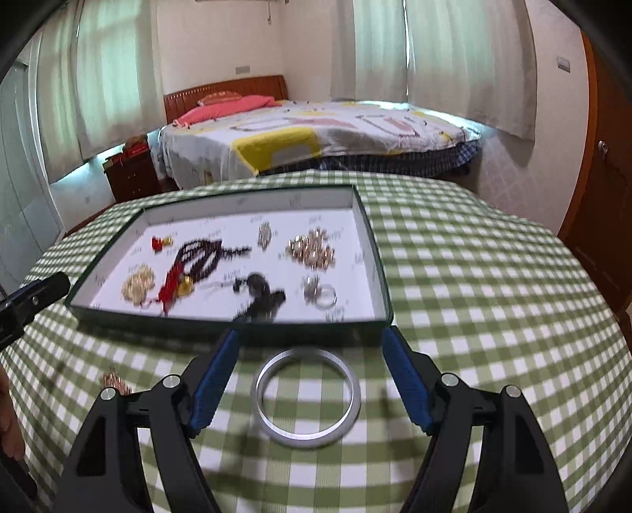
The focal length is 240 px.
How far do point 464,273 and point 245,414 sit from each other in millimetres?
234

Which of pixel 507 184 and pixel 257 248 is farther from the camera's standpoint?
pixel 507 184

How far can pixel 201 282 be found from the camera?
22.3 cm

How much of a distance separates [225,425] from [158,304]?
0.139 metres

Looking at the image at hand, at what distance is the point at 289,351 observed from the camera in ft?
0.507

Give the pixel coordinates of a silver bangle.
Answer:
[308, 399]

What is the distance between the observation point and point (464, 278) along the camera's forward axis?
20.7cm

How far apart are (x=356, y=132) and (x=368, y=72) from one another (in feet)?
4.280

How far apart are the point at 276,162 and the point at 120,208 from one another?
1.463ft

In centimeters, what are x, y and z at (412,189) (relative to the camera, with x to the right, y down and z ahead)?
(19.5, -15.5, 41.1)

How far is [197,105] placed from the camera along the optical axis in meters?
1.768

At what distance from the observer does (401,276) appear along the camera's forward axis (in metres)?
0.215

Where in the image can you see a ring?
(325, 296)

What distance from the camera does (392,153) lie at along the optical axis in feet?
2.316

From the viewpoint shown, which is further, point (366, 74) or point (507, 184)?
point (366, 74)

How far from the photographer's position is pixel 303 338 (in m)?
0.153

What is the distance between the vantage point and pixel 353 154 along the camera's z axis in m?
0.627

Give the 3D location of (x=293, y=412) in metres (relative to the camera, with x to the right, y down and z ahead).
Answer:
(-0.010, 0.087, 0.132)

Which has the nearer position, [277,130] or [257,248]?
[257,248]
